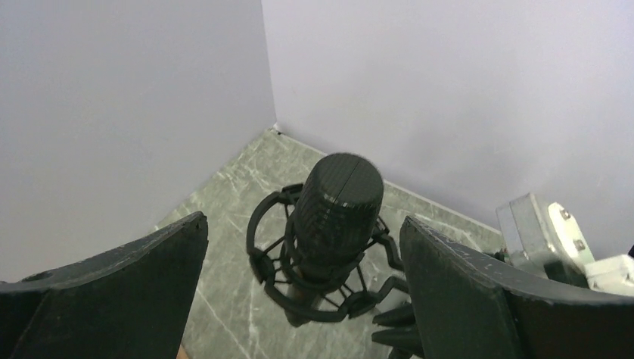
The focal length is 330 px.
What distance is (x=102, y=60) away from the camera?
1.366ft

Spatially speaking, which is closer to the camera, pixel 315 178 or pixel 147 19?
pixel 315 178

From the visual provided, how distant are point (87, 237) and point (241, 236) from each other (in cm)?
23.6

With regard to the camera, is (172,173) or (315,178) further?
(172,173)

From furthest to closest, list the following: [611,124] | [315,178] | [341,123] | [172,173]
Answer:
1. [341,123]
2. [172,173]
3. [611,124]
4. [315,178]

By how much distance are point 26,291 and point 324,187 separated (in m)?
0.11

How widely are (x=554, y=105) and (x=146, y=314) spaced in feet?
1.73

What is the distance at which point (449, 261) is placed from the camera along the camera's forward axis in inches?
3.69

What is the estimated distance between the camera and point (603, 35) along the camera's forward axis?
0.37 m

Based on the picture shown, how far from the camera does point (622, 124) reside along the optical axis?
41.1 cm

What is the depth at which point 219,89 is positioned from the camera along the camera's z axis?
60.7 cm

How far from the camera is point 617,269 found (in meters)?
0.15

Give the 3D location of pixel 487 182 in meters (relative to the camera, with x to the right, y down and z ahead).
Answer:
(0.303, 0.005, 0.578)

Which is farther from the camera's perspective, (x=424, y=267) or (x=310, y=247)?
(x=310, y=247)

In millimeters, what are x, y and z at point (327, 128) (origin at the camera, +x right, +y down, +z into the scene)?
(23, -112, 718)

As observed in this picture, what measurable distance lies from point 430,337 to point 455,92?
472mm

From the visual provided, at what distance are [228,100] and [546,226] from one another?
57.8cm

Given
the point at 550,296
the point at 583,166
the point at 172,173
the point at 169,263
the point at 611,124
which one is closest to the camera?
the point at 550,296

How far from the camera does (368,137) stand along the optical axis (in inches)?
26.24

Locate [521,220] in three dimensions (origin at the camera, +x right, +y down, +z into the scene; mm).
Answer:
(117, 24, 185)

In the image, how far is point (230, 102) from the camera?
644 mm

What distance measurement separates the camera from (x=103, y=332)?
75mm

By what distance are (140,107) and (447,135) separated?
496mm
